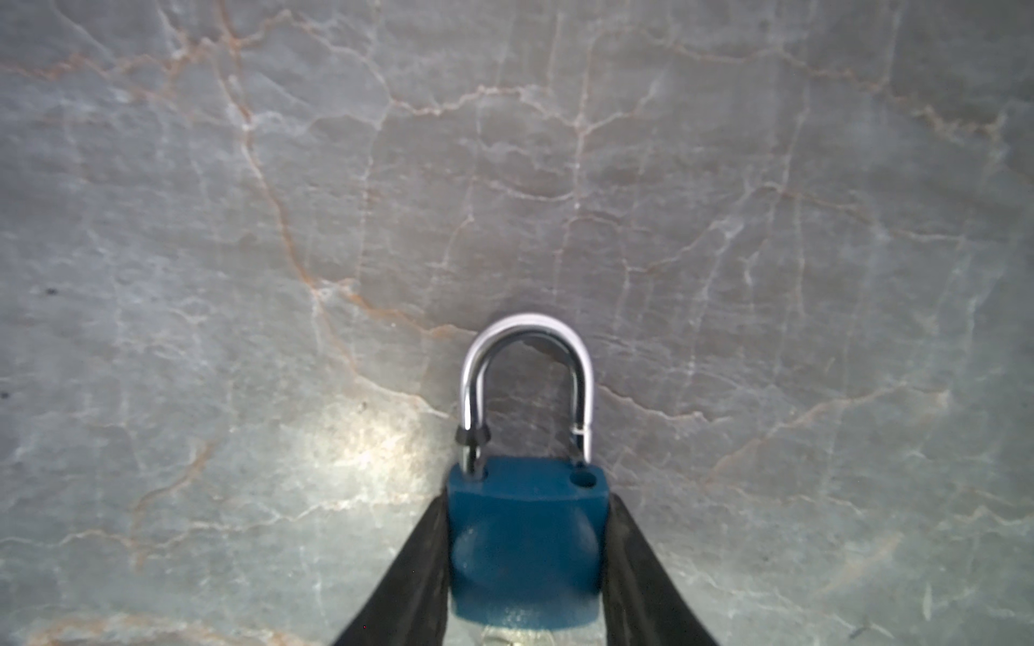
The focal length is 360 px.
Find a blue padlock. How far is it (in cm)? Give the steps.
Location: (525, 505)
Opposite edges: (455, 466), (604, 476)
Size in pixels = sqrt((604 - 455)**2 + (476 - 466)**2) = 149 px
Actual size ~ 3.6 cm
Depth = focal length * actual size / size in pixels = 360 * 3.6 / 149 = 8.7 cm
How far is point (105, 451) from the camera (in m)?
0.094
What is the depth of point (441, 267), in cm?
8.4
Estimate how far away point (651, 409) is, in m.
0.091
